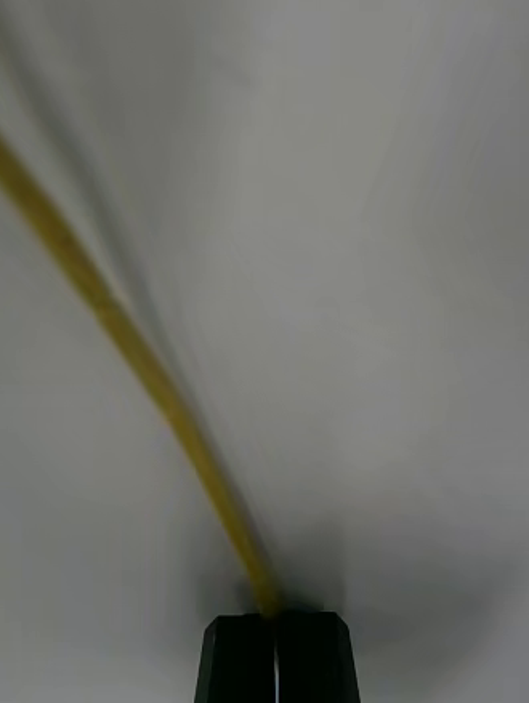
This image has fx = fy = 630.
Compare the depth of point column 95, row 181 and point column 443, row 591. Which is farther?
A: point column 95, row 181 B: point column 443, row 591
B
Compare the depth of point column 4, row 322 and point column 524, row 670. Which is farther?
A: point column 4, row 322 B: point column 524, row 670
B
Compare the depth of point column 305, row 242 and point column 292, row 551. Which is farther?
A: point column 305, row 242 B: point column 292, row 551
B
